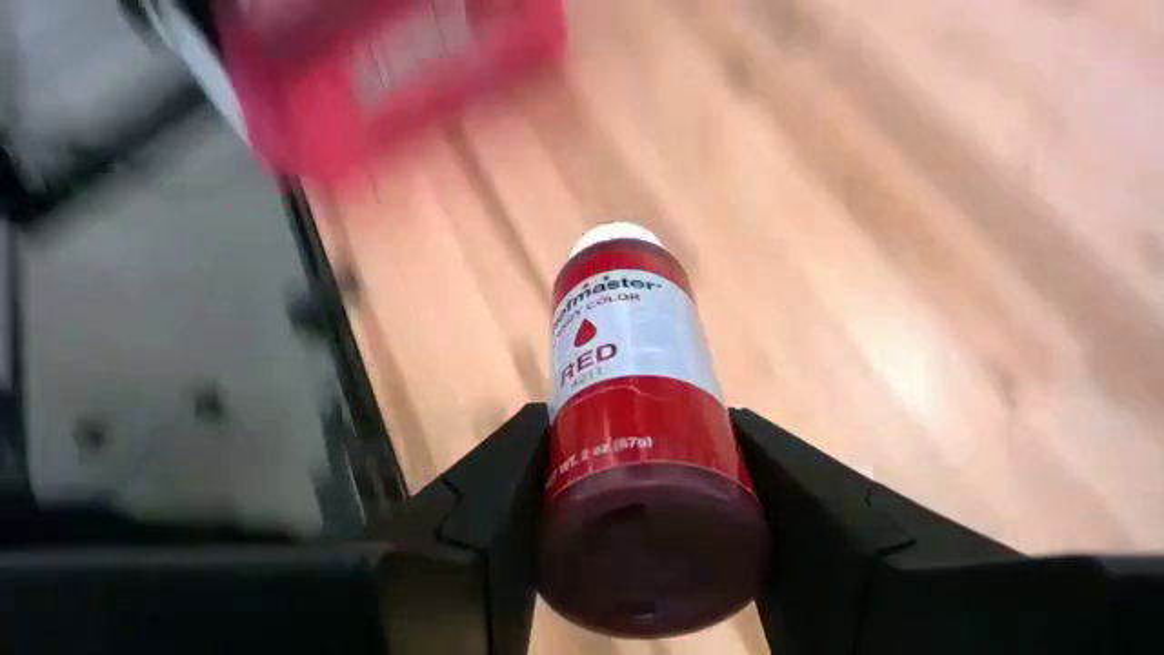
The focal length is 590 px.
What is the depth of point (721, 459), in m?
0.079
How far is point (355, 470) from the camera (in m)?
0.343
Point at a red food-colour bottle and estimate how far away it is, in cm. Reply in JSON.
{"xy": [637, 437], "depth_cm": 8.0}
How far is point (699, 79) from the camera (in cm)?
42.5
